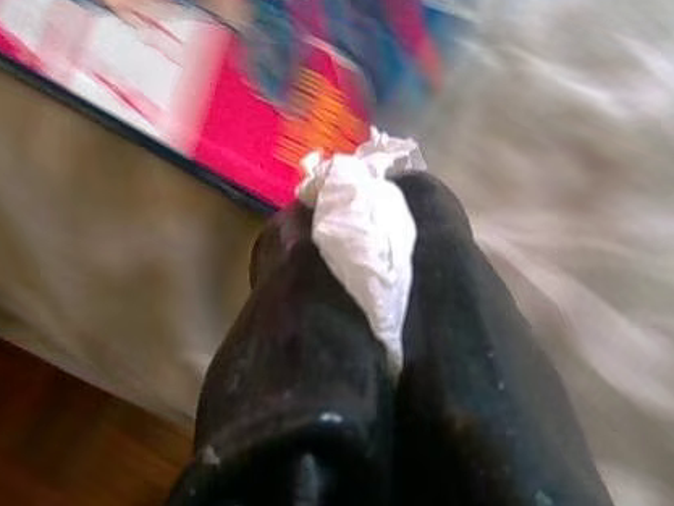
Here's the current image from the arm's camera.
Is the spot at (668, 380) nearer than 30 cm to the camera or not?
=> Yes
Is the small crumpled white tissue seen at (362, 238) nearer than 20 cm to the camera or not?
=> Yes
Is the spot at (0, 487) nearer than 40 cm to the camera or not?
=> No
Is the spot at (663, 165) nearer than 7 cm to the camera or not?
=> No
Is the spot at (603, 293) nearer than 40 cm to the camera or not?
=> Yes
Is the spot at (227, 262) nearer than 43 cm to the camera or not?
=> Yes
